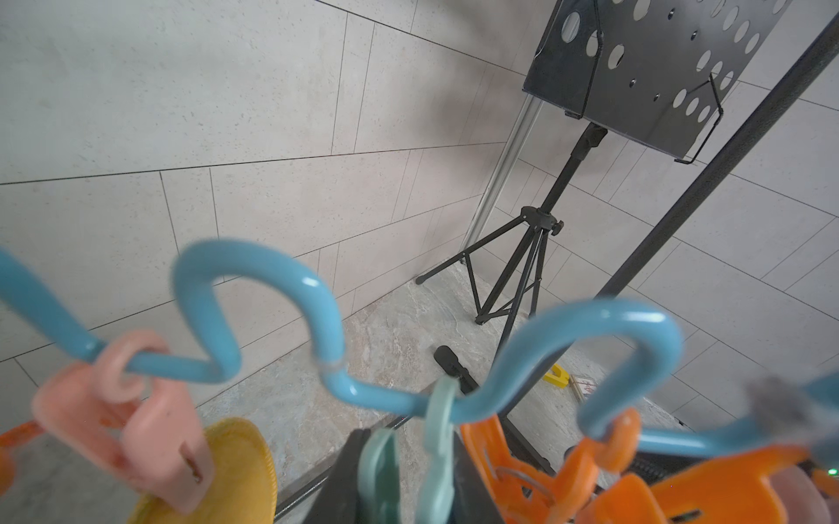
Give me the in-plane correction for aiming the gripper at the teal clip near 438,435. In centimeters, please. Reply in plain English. 0.8 centimetres to the right and 1.8 centimetres up, then it's aligned.
